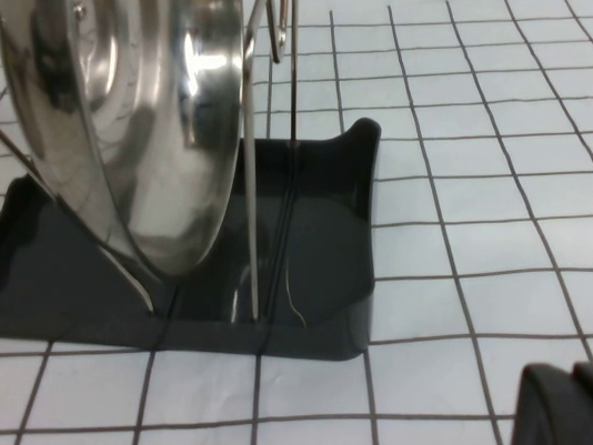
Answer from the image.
does point <484, 149> exceed 34 cm in distance from the camera
Answer: Yes.
How far off is point <496, 270> from point <484, 149>?
Answer: 11.4 cm.
farther from camera: point <560, 44> than point <496, 270>?
Answer: Yes.
Work out whether point <538, 175> or point <238, 391> is the more distant one.
Answer: Point <538, 175>.
Looking at this photo, what's the depth of point <188, 381>?
Answer: 33.1 cm.
Guess how far point <400, 315> is from the lens.
Answer: 36.0 cm.
